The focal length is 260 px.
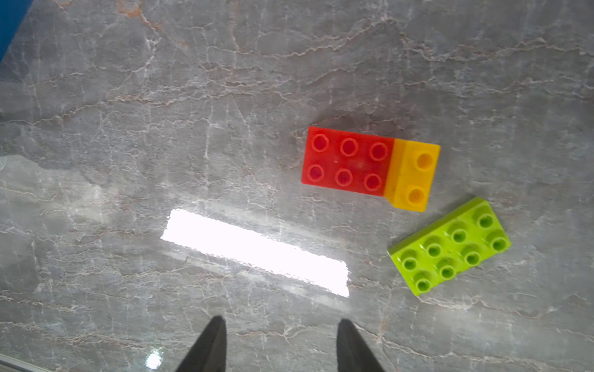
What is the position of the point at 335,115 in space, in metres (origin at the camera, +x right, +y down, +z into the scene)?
(0.023, -0.041, 0.165)

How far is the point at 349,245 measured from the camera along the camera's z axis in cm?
18.2

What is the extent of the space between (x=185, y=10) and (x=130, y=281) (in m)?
0.186

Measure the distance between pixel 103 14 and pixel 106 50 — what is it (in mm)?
21

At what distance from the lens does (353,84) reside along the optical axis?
16.1 centimetres

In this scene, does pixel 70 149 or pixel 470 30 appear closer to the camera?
pixel 470 30

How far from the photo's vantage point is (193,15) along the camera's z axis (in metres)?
0.157

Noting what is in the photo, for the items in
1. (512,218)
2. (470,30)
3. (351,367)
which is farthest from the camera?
(512,218)

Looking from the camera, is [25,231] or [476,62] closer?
[476,62]

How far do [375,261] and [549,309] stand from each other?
0.379 feet

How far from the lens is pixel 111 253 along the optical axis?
0.191 m

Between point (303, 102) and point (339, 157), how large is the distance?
0.042 metres

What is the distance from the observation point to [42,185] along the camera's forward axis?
18.2 centimetres

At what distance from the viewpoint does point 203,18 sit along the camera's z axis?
0.157m

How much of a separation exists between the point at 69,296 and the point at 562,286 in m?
0.360

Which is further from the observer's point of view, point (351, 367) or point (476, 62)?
point (476, 62)

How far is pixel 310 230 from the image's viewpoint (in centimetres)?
18.0

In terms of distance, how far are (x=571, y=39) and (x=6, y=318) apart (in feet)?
1.463

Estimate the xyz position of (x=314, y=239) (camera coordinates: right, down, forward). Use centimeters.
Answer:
(1.2, 3.4, 18.1)

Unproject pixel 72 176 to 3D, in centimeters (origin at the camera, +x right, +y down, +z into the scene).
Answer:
(-16.7, -0.7, 18.0)

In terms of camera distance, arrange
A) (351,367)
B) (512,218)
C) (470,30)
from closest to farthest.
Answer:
(351,367) → (470,30) → (512,218)

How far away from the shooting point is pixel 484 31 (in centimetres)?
15.4

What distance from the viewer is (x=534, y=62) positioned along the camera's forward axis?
0.511 ft
